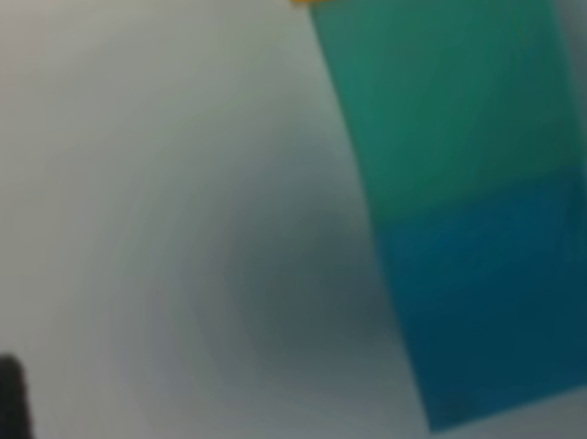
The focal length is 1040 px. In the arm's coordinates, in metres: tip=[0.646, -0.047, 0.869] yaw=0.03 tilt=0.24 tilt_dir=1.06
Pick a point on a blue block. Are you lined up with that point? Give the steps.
Blue block: at (539, 301)
Going straight down, the gripper lands at: (318, 204)
Offset right in the image ~ 0.044 m
Offset up in the image ~ -0.020 m
Image right, in the arm's axes = (cos(yaw), sin(yaw)) = (cos(0.03), sin(0.03)) = (1.000, 0.030)
Image up, in the arm's axes = (-sin(yaw), cos(yaw)) = (-0.030, 1.000)
Move = offset right * image right + offset up * image up = 0.044 * (1.000, 0.030) + (-0.020) * (-0.030, 1.000) = (0.045, -0.019) m
New position = tip + move = (0.646, -0.047) + (0.045, -0.019) = (0.691, -0.066) m
Distance to move = sqrt(0.045**2 + (-0.019)**2) = 0.049 m
Lined up (within 0.02 m)? 0.049 >= 0.02, so no
